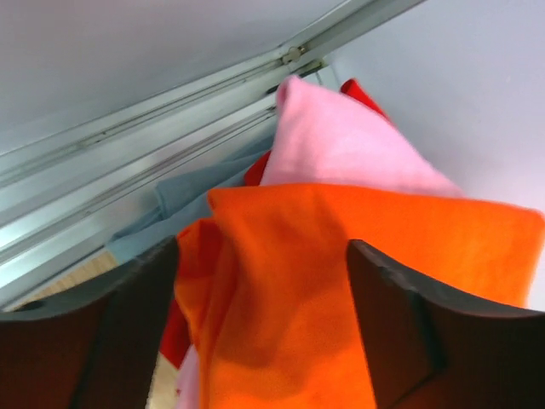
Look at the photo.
Query: What distance separates the light pink t-shirt seen at (336, 145) from the spot at pixel (447, 187) in inches? Number only.
Result: 3.3
Query: What distance is the light pink t-shirt seen at (336, 145) from the camera at in inches? Number only.
Result: 7.1
Query: Depth ordering question: the spot at pixel (502, 264) in front of the spot at pixel (294, 266) relative to the camera? True or false?
Result: False
Query: Now find how far the spot at pixel (502, 264) is from the spot at pixel (395, 82). Give it in inches. Number only.
Result: 7.0
Query: Between the spot at pixel (395, 82) and the spot at pixel (133, 360), what's closest to the camera?
Result: spot at pixel (133, 360)
Query: Between the spot at pixel (294, 266) and the spot at pixel (227, 43), what's the distance in inches? Number only.
Result: 6.7
Query: Tell me how far into the scene the spot at pixel (22, 158) sits, measured from the camera. Give it in inches. Number only.
Result: 8.5
